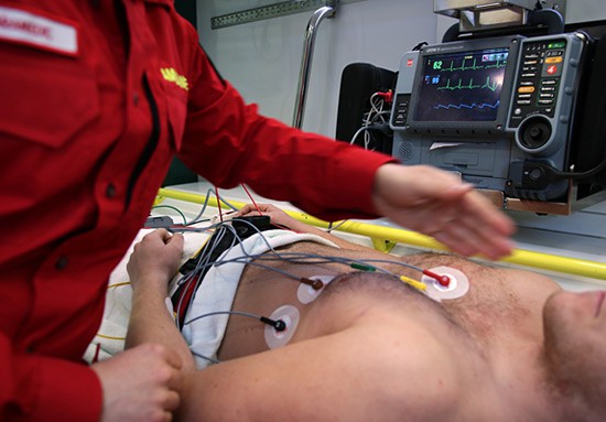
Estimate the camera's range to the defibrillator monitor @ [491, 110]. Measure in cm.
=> 122.1
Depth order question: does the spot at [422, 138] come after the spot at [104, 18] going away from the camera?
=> Yes
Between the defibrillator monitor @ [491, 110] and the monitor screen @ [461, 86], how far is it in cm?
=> 8.2
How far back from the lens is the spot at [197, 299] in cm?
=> 97.4
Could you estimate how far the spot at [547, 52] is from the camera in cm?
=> 117.3
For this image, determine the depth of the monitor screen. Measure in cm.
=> 126.7
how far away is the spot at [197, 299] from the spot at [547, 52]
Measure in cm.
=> 72.0
